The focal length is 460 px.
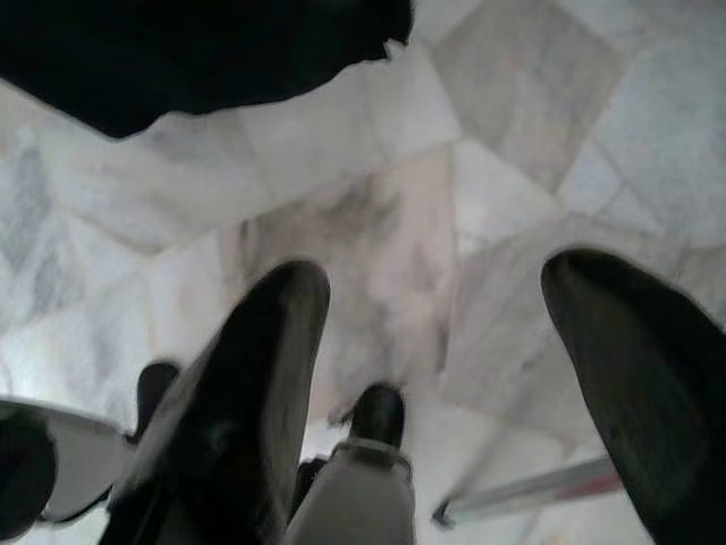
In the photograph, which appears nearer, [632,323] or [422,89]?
[632,323]

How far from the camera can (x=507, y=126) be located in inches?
27.29

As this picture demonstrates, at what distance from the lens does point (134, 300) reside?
67.4 centimetres

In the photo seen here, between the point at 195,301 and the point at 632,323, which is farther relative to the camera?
the point at 195,301

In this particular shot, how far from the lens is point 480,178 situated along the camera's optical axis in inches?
26.91

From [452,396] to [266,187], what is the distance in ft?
1.34

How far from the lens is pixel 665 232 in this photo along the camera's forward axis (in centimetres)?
66.9

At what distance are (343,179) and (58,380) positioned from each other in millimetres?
512

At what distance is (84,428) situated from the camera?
15.18 inches

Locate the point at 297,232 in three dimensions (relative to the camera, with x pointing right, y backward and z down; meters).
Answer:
(-0.102, -0.679, -0.056)

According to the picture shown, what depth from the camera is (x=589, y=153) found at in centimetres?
68.7

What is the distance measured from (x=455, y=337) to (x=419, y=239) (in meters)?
0.15

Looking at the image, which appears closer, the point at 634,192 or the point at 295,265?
the point at 295,265

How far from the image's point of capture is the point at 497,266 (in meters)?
0.67

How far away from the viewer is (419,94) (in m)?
0.70

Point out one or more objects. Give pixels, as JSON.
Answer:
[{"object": "black garment", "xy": [192, 57]}]

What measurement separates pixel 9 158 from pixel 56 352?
1.040 ft

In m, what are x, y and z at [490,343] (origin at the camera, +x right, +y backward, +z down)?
(0.176, -0.650, 0.104)
